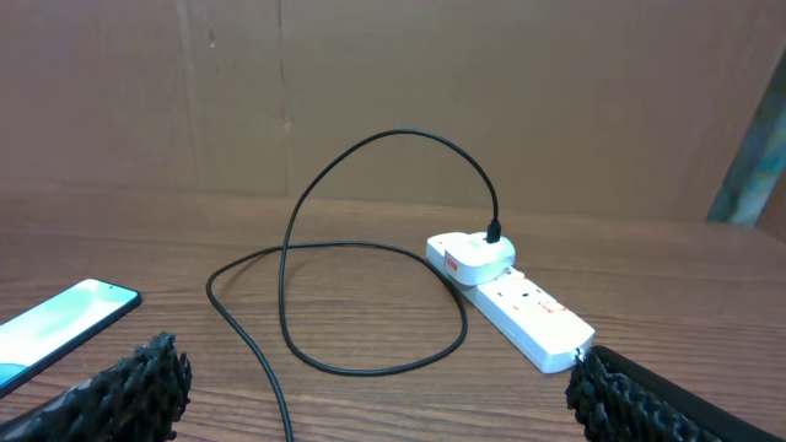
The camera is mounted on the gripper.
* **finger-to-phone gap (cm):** 38.7
